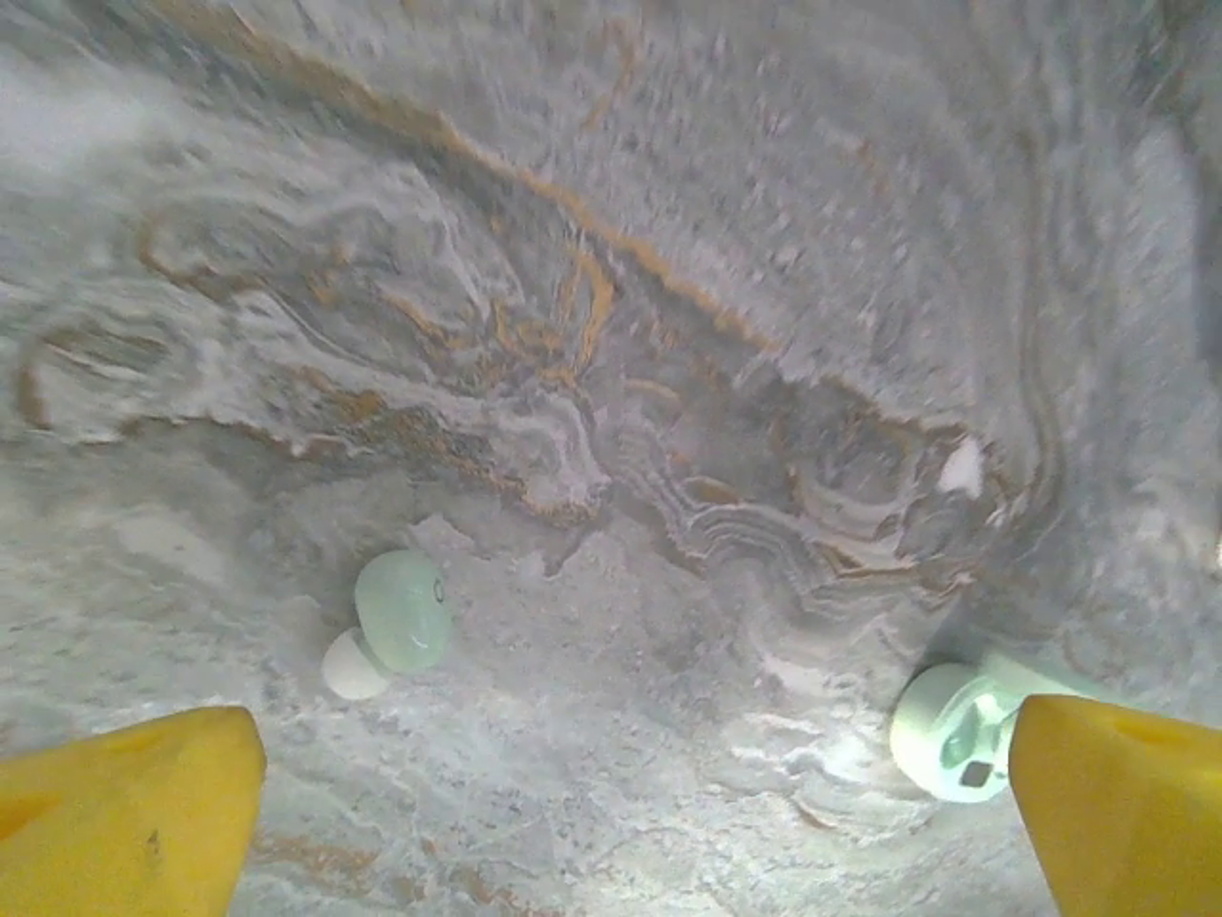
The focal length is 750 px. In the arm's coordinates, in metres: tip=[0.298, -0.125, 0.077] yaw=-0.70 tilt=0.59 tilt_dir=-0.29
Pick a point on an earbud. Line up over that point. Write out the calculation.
Earbud: at (396, 616)
Where the gripper would land: (461, 581)
Gap right in the picture ≈ -0.013 m
Gap up in the picture ≈ -0.005 m
Picture right, in the arm's axes = (cos(yaw), sin(yaw)) = (cos(-0.70), sin(-0.70)) = (0.765, -0.644)
Picture up, in the arm's axes = (-sin(yaw), cos(yaw)) = (0.644, 0.765)
Move = gap right × picture right + gap up × picture up = -0.013 × (0.765, -0.644) + (-0.005) × (0.644, 0.765) = (-0.013, 0.005) m
New position = tip + move = (0.298, -0.125) + (-0.013, 0.005) = (0.285, -0.120) m
Length of the move = √((-0.013)² + 0.005²) = 0.014 m
Lined up to begin with (within 0.02 m)? 0.014 < 0.02, so yes
